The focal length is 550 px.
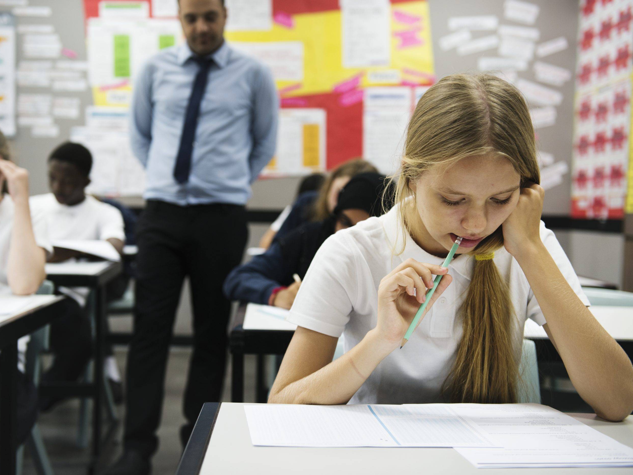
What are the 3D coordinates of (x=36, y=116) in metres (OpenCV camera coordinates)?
(-1.91, -0.82, 3.75)

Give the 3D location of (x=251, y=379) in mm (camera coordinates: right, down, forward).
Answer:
(-386, 849, 3297)

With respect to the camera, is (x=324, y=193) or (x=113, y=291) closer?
(x=324, y=193)

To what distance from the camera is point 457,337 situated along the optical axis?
1007 mm

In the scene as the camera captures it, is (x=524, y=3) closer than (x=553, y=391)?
No

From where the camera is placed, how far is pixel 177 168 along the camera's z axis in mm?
2083

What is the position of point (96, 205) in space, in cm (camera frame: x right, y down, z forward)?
(-117, -17, 293)

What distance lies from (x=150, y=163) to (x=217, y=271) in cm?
52

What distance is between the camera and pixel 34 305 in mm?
1460

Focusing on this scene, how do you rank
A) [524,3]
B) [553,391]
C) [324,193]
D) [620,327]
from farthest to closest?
1. [524,3]
2. [324,193]
3. [553,391]
4. [620,327]

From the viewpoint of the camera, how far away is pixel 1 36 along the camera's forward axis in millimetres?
3710

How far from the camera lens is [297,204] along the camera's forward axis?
2505 mm

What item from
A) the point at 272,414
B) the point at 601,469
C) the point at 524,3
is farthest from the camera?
the point at 524,3

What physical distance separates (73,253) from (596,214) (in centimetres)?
293

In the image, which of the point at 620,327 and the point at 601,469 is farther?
the point at 620,327

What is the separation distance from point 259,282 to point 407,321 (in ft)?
2.86

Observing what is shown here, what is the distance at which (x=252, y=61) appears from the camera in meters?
2.24

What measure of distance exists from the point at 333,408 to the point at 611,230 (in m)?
2.88

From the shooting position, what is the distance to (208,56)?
214 centimetres

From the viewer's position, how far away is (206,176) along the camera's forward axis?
2.13 metres

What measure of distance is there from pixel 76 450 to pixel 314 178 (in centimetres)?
191

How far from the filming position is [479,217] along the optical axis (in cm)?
86

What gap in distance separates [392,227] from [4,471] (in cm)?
110
